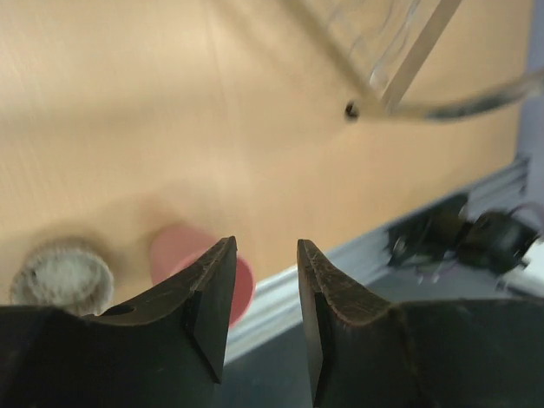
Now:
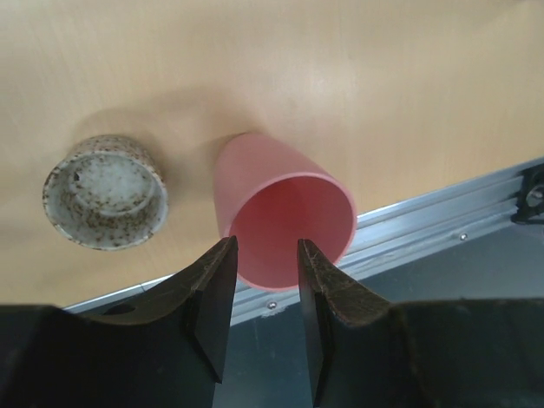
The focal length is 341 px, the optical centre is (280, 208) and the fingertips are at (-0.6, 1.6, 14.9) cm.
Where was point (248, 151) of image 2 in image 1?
[175, 239]
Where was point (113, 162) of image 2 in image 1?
[66, 259]
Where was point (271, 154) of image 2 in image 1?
[190, 240]
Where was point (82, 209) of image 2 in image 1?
[37, 301]
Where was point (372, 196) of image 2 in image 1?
[275, 262]
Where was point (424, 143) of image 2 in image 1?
[308, 218]
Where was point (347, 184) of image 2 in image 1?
[252, 256]
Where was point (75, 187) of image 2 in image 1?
[32, 283]
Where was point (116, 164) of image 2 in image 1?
[69, 260]
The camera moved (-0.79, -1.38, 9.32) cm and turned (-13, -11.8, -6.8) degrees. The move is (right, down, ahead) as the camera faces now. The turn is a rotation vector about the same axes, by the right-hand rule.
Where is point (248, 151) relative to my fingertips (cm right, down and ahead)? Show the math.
Same point in image 1: (175, 239)
Lens distortion: small
Corrected for the turn = (175, 239) rotated by (13, 11.8, 6.8) degrees = (250, 153)
Disparity in x = 250 - 248 = 2 px, too small to triangulate
Depth by eye ≈ 21.0 cm
Right of the camera = (x - centre x) × depth / focal length = (248 - 280) × 21.0 / 341 = -2.0 cm
Down from the camera = (y - centre y) × depth / focal length = (151 - 208) × 21.0 / 341 = -3.5 cm
Offset = (right, down, depth) - fingertips = (-2.0, -3.5, 21.0) - (-0.6, 1.6, 14.9) = (-1.4, -5.1, 6.1) cm
If I closed now, would that point be between the fingertips? no
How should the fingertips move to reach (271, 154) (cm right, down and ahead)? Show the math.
Same point in image 1: (190, 240)
Lens distortion: small
Corrected for the turn = (190, 240) rotated by (13, 11.8, 6.8) degrees = (263, 156)
Disparity in x = 263 - 271 = -8 px, too small to triangulate
Depth by eye ≈ 19.1 cm
Right of the camera = (x - centre x) × depth / focal length = (271 - 280) × 19.1 / 341 = -0.5 cm
Down from the camera = (y - centre y) × depth / focal length = (154 - 208) × 19.1 / 341 = -3.0 cm
Offset = (right, down, depth) - fingertips = (-0.5, -3.0, 19.1) - (-0.6, 1.6, 14.9) = (0.1, -4.6, 4.2) cm
If I closed now, would that point be between the fingertips? no
